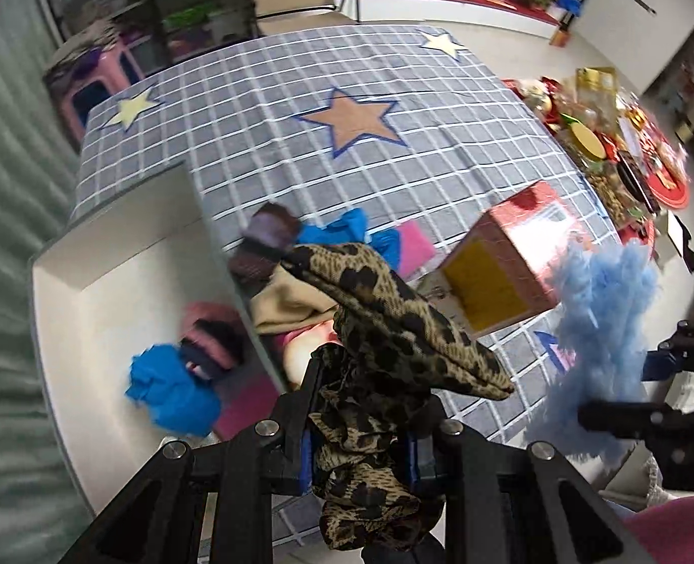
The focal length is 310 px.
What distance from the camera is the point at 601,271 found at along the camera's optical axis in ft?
0.415

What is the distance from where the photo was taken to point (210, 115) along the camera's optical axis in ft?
1.231

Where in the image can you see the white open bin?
(82, 270)

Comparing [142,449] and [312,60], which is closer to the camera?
[142,449]

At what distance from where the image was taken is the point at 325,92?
0.406 m

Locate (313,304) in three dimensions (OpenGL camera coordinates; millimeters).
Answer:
(-24, -16, -219)

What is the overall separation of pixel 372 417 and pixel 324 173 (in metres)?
0.322

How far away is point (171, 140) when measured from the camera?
0.355 metres

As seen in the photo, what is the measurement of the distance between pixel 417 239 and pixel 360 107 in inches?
9.37

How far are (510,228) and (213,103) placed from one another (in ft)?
1.450

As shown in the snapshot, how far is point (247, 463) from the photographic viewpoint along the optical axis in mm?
62

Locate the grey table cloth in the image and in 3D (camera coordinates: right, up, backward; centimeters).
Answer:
(274, 98), at (-10.9, 27.3, -39.4)

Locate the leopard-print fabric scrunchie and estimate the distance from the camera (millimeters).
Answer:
[390,330], 67 millimeters

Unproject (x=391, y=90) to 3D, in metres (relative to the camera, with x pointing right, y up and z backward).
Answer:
(0.068, 0.305, -0.422)

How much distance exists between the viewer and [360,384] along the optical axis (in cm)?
8.1

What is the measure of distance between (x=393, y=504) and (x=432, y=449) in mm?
20

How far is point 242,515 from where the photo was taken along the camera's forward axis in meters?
0.047

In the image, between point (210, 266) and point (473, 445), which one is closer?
point (473, 445)

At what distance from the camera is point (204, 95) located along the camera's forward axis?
15.31 inches

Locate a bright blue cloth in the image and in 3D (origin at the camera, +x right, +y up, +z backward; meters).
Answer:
[173, 391], at (-0.131, -0.081, -0.197)

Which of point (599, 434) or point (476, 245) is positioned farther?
point (476, 245)
